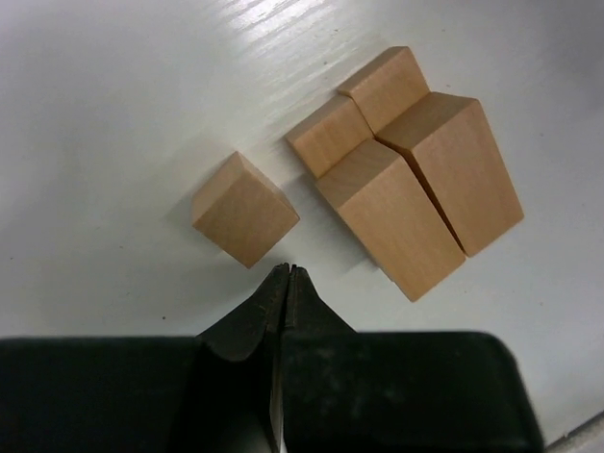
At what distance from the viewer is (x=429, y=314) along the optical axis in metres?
0.191

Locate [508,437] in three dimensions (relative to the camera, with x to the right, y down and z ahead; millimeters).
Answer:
(16, 16, 28)

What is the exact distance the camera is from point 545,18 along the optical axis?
14.1 cm

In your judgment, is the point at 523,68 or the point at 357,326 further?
the point at 357,326

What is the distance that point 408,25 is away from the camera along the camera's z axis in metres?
0.130

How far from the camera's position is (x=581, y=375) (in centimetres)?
25.2

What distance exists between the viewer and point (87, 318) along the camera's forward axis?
0.474 ft

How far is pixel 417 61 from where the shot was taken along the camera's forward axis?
0.445 ft

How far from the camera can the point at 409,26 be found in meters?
0.130

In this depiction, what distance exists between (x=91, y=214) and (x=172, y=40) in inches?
2.50

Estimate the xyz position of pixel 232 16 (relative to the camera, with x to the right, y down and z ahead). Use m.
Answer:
(-0.021, -0.064, 0.115)

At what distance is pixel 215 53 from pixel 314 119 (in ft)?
0.123

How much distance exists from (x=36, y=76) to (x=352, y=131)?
0.316 feet

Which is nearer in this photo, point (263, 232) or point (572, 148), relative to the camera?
point (263, 232)

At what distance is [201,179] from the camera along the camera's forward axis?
13.4 centimetres

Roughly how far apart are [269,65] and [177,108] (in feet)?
0.109

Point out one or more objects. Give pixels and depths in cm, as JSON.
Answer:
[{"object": "loose cube", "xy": [243, 209], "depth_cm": 11.6}]

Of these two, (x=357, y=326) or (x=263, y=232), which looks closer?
(x=263, y=232)
